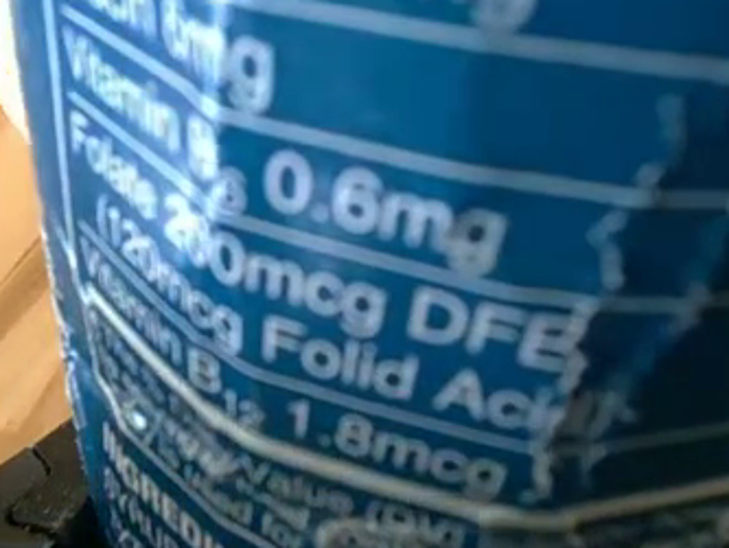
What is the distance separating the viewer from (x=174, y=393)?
0.176 ft

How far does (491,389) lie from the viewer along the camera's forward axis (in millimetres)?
48

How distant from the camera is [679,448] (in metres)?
0.05

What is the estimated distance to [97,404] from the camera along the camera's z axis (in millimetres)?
61

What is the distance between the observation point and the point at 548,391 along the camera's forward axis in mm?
49

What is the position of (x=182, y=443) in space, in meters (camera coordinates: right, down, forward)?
(-0.014, 0.013, 0.055)

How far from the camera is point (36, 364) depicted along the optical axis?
0.34m

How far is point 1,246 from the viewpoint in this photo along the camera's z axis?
13.15 inches

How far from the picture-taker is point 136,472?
0.195 feet

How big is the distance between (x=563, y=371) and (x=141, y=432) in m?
0.03

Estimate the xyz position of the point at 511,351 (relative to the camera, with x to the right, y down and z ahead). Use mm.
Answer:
(9, 5, 47)

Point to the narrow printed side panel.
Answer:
(314, 524)
